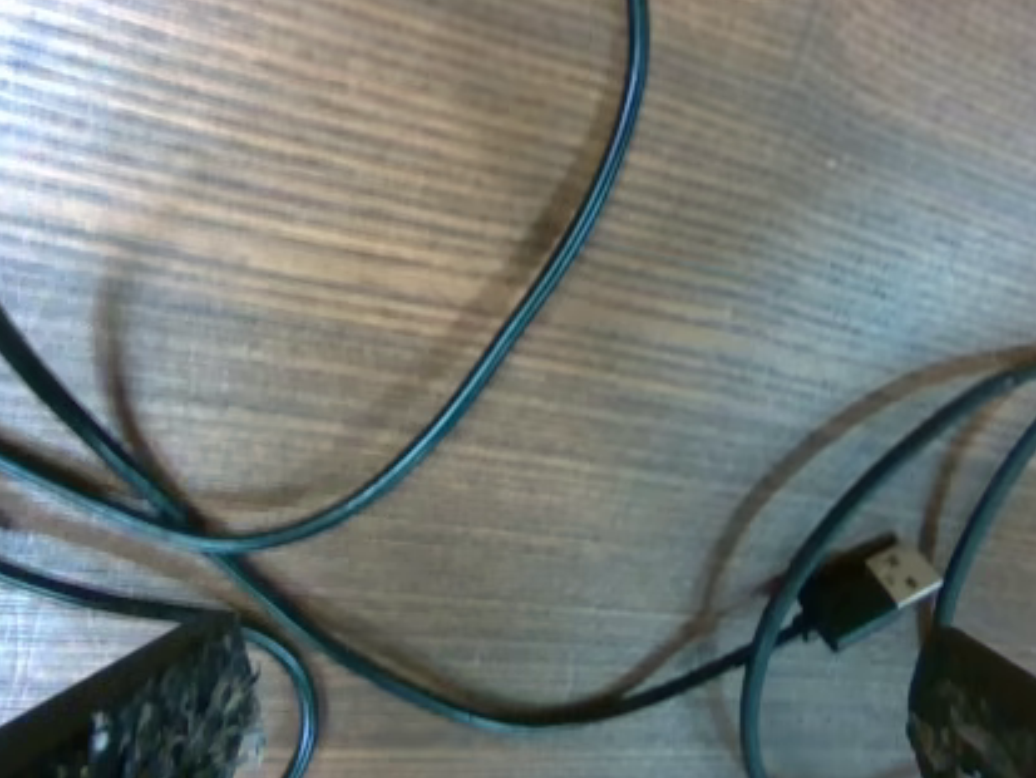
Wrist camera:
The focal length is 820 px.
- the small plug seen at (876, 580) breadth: 1.6 cm
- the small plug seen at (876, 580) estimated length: 3.0 cm
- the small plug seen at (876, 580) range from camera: 17.2 cm
